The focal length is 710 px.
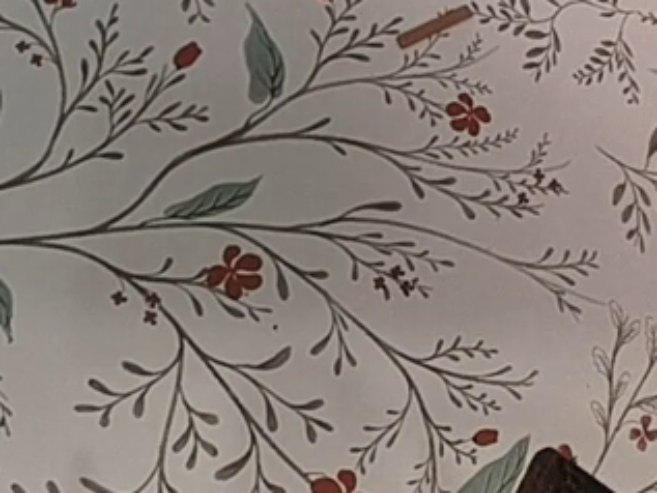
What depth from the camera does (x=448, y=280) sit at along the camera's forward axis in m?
0.220

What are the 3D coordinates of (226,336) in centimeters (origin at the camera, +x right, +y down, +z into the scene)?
(-2.9, 2.6, 20.4)

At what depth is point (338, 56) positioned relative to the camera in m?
0.220

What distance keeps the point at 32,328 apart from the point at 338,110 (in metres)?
0.114

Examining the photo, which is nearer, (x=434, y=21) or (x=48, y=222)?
(x=48, y=222)

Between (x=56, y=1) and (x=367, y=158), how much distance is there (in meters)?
0.111

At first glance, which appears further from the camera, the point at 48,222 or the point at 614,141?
the point at 614,141

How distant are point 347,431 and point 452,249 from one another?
0.211ft

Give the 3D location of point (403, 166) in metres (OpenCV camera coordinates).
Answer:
(0.023, -0.025, 0.220)

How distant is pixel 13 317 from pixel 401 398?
118 mm

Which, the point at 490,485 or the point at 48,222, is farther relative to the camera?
the point at 490,485

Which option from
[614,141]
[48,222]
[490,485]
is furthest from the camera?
[614,141]

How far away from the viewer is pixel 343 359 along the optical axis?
0.211 metres

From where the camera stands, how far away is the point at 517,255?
8.87 inches

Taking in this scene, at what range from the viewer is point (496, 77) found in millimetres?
231

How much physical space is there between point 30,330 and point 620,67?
0.722 ft

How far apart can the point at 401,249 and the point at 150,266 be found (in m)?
0.076

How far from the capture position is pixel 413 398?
0.214 m

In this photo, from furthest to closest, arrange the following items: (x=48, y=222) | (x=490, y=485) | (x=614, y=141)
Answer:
(x=614, y=141) > (x=490, y=485) > (x=48, y=222)

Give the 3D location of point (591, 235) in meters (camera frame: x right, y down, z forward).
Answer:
(0.090, -0.002, 0.232)

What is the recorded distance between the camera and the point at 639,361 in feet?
0.760

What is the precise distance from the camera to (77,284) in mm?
196

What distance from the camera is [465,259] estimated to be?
22.2 cm
